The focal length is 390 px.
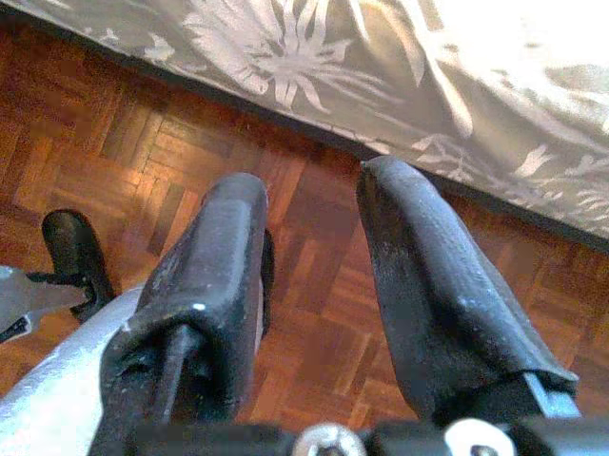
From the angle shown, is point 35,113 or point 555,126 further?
point 35,113

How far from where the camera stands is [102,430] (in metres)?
0.060

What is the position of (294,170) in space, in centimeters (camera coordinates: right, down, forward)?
(-1.4, -9.7, 68.3)

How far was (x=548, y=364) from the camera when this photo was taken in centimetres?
6.3

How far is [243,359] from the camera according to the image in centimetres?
6.8

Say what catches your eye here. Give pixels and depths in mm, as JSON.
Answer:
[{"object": "parquet floor", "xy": [85, 143], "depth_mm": 651}]

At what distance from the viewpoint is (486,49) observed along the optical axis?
11.66 inches

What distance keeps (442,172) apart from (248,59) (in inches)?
11.11

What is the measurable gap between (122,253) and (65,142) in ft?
0.690

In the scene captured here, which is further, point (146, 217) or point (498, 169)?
point (146, 217)

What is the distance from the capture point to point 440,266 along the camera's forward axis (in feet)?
0.200

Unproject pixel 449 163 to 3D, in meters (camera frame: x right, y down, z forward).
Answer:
(0.179, -0.074, 0.462)

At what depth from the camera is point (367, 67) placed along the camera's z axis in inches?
12.97

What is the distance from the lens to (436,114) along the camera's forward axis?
1.196 feet

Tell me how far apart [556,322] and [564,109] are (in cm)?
58.0

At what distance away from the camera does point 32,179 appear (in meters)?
0.647

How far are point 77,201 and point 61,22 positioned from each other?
12.64 inches
